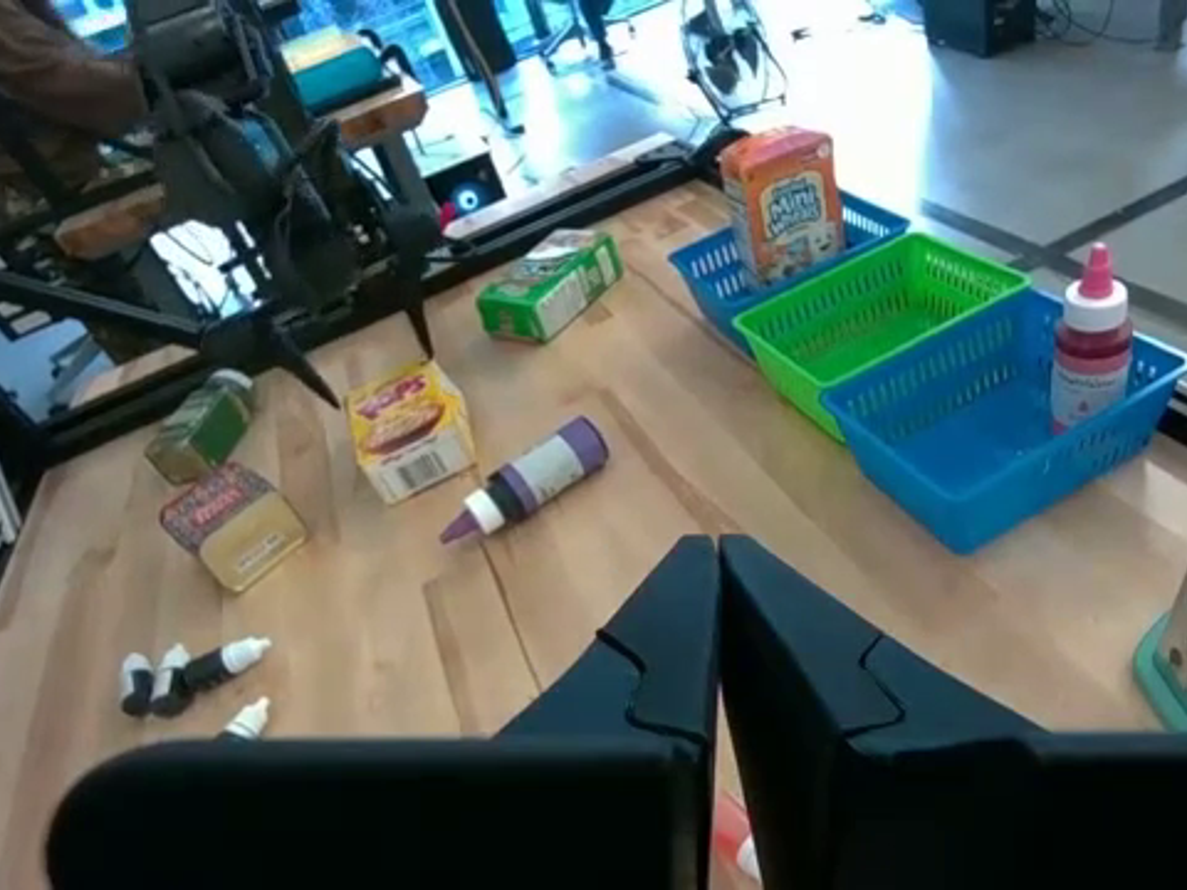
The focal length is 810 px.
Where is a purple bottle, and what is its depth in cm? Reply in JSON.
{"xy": [567, 456], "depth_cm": 51.6}
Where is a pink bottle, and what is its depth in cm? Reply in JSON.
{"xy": [1094, 334], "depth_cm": 38.4}
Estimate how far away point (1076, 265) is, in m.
2.005
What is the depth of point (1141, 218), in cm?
209.4
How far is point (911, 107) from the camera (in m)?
3.065
